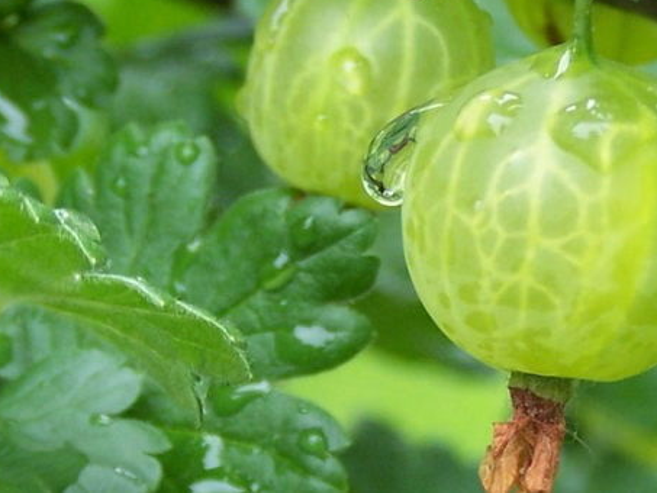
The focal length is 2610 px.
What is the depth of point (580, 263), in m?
0.118
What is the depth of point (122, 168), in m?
0.157
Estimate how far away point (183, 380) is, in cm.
12.8
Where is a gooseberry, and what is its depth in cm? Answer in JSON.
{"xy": [567, 218], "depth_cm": 11.8}
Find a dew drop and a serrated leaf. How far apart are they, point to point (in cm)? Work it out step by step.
Dew drop: at (393, 157), depth ≈ 13.4 cm
Serrated leaf: at (151, 332), depth ≈ 12.7 cm
Difference across the image ≈ 1.4 cm
Depth difference = 13.4 - 12.7 = 0.7 cm
Distance = √(difference across the image² + depth difference²) = √(1.4² + 0.7²) = 1.6 cm
